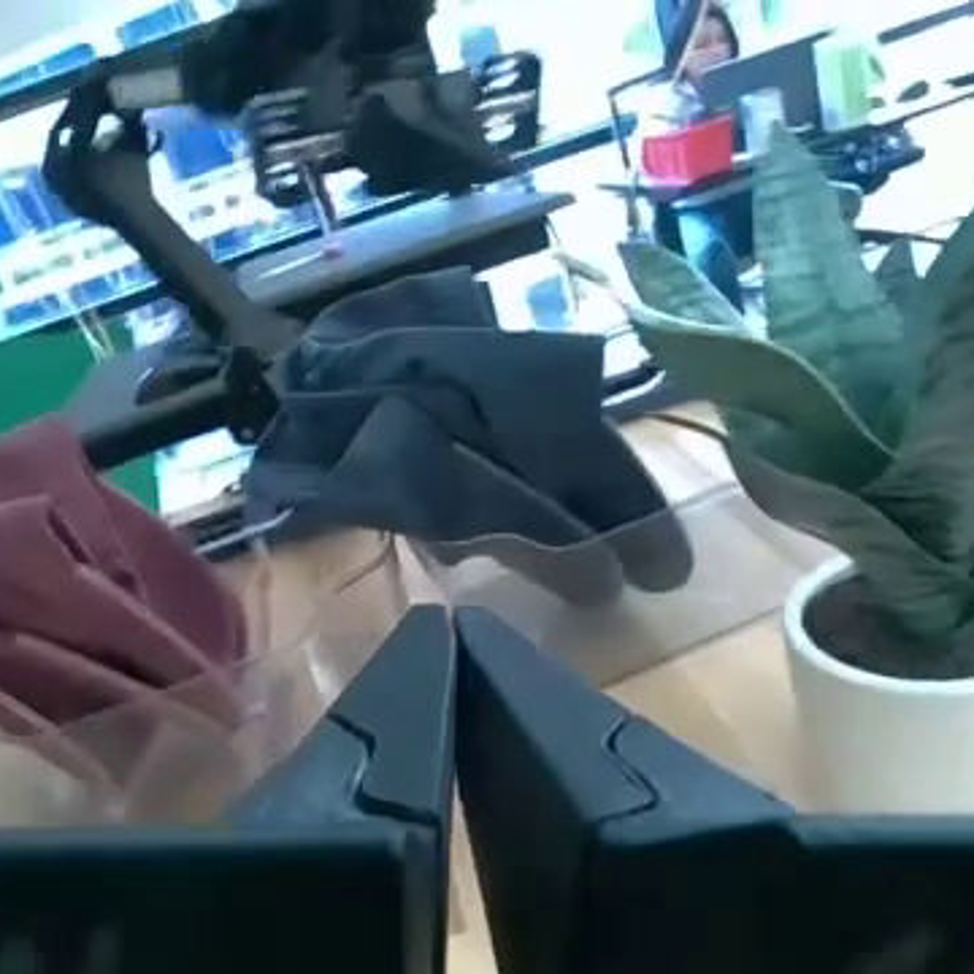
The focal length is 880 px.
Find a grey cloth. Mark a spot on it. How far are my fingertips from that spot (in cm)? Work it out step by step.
Where the fingertips would meet: pixel (459, 640), depth ≈ 10.9 cm
Grey cloth: pixel (445, 442), depth ≈ 40.9 cm
Ahead = object depth - fingertip depth = 40.9 - 10.9 = 30.0 cm
Right of the fingertips ≈ 2.3 cm
Down from the fingertips ≈ -4.1 cm
Straight-line distance = √(ahead² + right² + down²) = √(30.0² + 2.3² + (-4.1)²) = 30.4 cm
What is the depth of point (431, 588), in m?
0.428
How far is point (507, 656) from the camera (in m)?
0.089
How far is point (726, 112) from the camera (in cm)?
239.2
